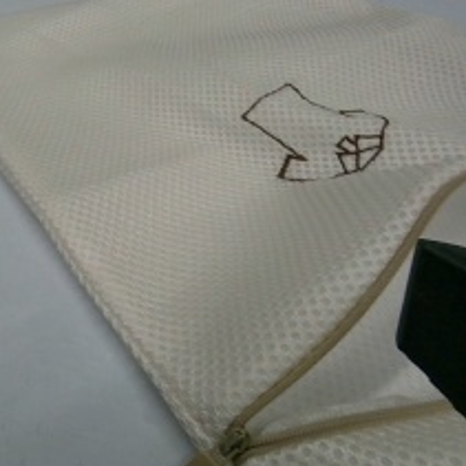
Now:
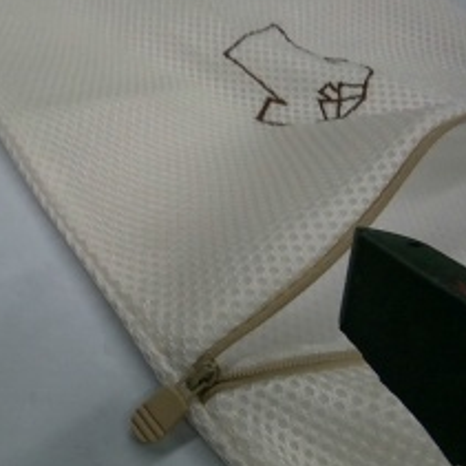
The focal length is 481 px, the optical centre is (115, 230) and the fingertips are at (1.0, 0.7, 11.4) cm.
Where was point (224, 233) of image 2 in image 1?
[248, 298]
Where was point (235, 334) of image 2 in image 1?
[262, 400]
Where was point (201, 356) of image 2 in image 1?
[231, 423]
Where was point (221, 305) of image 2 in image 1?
[248, 373]
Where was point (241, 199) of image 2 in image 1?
[265, 261]
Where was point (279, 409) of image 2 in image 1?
out of view
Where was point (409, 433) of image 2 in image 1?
out of view
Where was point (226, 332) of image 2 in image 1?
[253, 399]
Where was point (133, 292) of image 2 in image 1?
[166, 362]
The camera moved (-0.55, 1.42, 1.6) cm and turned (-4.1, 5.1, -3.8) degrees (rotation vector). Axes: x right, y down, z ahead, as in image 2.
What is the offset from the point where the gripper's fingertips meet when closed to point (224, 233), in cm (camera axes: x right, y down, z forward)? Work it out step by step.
Same point in image 1: (248, 298)
Lens distortion: small
Corrected for the turn = (248, 298) rotated by (4.1, -5.1, 3.8) degrees = (199, 269)
Disparity in y = 269 - 233 = 36 px
Pixels from centre = 269 - 230 = 39 px
Depth = (focal length × move down - pixels from centre × move ahead) / disparity = (481 × 1.42 - 39 × 1.6) / 36 = (683.02 - 62.4) / 36 = 620.62 / 36 = 17.2 cm
Right of the camera = (x - centre x) × depth / focal length = (224 - 115) × 17.2 / 481 = 3.9 cm
Down from the camera = (y - centre y) × depth / focal length = (233 - 230) × 17.2 / 481 = 0.1 cm
From the fingertips = (right, down, depth) - fingertips = (3.9, 0.1, 17.2) - (1.0, 0.7, 11.4) = (2.9, -0.6, 5.8) cm
Between the fingers? no
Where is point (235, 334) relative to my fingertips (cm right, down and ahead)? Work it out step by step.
Same point in image 1: (262, 400)
Lens distortion: small
Corrected for the turn = (262, 400) rotated by (4.1, -5.1, 3.8) degrees = (204, 366)
Disparity in y = 366 - 334 = 32 px
Pixels from centre = 366 - 230 = 136 px
Depth = (focal length × move down - pixels from centre × move ahead) / disparity = (481 × 1.42 - 136 × 1.6) / 32 = (683.02 - 217.6) / 32 = 465.42 / 32 = 14.5 cm
Right of the camera = (x - centre x) × depth / focal length = (235 - 115) × 14.5 / 481 = 3.6 cm
Down from the camera = (y - centre y) × depth / focal length = (334 - 230) × 14.5 / 481 = 3.1 cm
From the fingertips = (right, down, depth) - fingertips = (3.6, 3.1, 14.5) - (1.0, 0.7, 11.4) = (2.6, 2.4, 3.1) cm
Between the fingers? no
